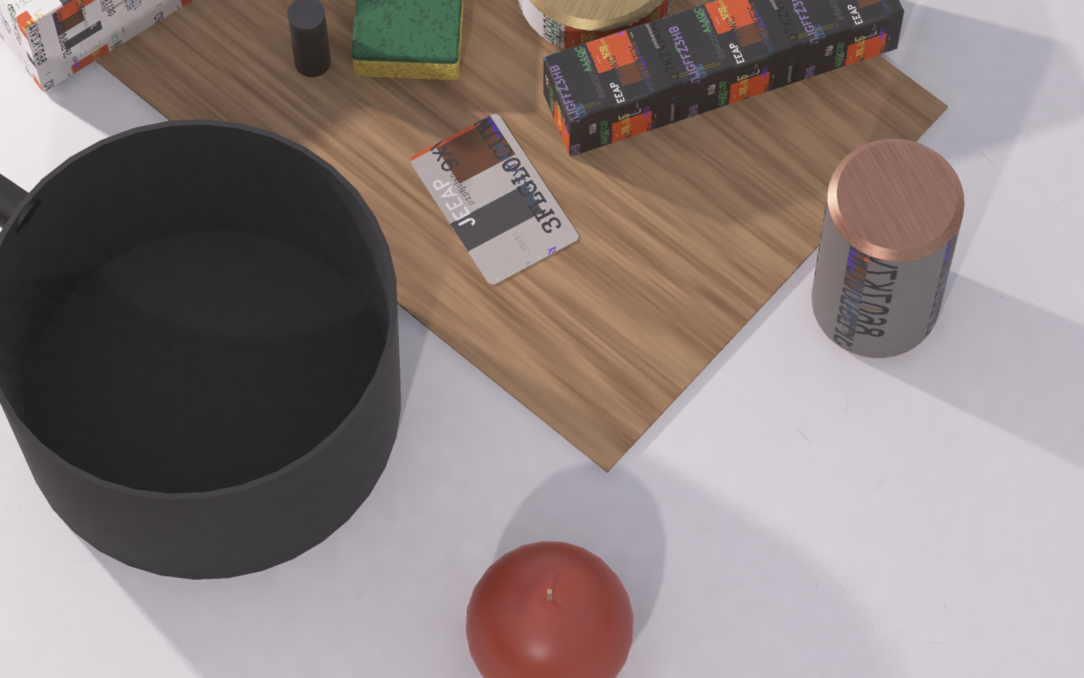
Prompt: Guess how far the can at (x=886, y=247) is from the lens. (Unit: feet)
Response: 5.3

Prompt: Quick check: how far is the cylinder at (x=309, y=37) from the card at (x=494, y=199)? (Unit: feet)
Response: 0.4

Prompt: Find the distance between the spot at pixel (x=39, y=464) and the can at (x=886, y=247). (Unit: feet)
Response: 1.4

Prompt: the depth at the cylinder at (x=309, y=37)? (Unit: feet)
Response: 5.8

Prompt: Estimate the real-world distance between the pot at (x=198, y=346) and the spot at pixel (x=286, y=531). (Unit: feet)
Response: 0.4

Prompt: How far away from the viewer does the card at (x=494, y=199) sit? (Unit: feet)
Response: 5.8

